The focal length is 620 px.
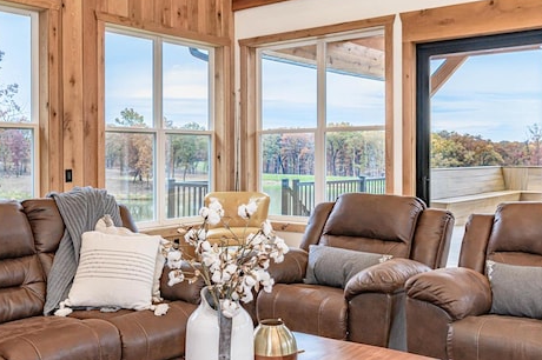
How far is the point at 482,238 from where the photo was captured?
12.2 ft

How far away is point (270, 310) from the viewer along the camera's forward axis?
12.4ft

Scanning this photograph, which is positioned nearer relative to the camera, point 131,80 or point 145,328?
point 145,328

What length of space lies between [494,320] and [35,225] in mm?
2463

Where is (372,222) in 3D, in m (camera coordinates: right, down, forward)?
(0.66, 0.28, 4.11)

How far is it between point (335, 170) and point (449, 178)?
108cm

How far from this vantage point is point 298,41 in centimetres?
606

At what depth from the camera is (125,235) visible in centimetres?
348

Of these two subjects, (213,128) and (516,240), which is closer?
(516,240)

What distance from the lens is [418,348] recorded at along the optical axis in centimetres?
319

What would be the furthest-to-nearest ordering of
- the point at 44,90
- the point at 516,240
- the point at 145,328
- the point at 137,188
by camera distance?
the point at 137,188, the point at 44,90, the point at 516,240, the point at 145,328

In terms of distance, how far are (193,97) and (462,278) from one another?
3564mm

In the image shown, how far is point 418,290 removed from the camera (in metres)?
3.21

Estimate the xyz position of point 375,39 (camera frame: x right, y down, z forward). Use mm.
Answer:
(909, -1232, 5593)

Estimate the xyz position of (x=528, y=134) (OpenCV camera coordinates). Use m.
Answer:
(1.97, -0.34, 4.94)

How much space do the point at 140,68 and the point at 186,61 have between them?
0.62 meters

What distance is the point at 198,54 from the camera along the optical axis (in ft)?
20.2

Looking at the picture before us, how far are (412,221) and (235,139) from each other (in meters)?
2.76

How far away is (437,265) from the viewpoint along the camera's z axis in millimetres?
3870

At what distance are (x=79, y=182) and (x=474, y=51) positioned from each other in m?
3.30

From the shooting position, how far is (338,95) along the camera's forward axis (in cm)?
585

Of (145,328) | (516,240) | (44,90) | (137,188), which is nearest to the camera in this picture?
(145,328)

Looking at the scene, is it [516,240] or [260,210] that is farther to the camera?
[260,210]
